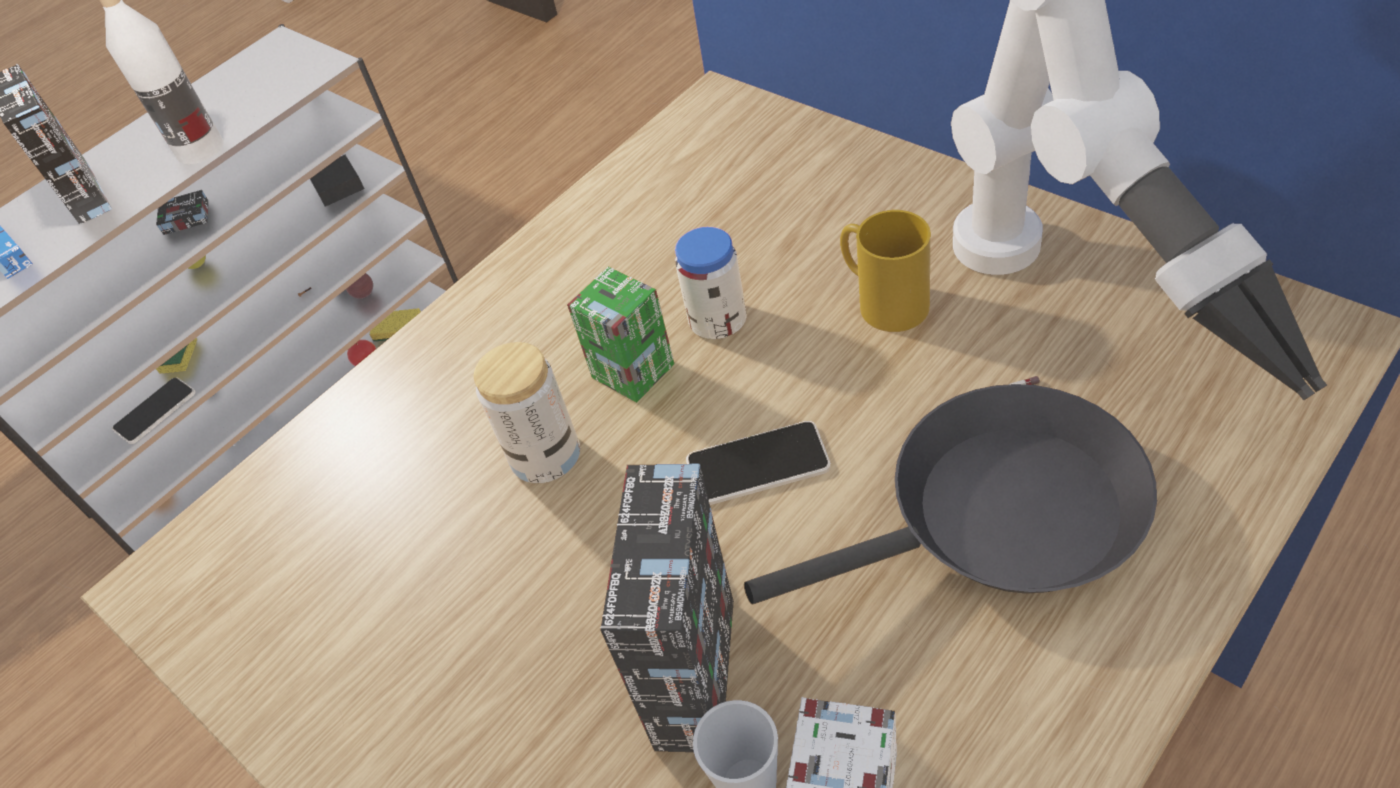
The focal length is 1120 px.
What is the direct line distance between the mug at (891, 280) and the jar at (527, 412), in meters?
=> About 0.41 metres apart.
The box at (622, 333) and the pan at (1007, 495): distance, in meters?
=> I'd say 0.42 metres.
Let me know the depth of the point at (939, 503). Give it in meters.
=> Depth: 1.11 metres.
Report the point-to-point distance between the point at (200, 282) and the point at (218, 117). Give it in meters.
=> It comes to 0.33 metres.
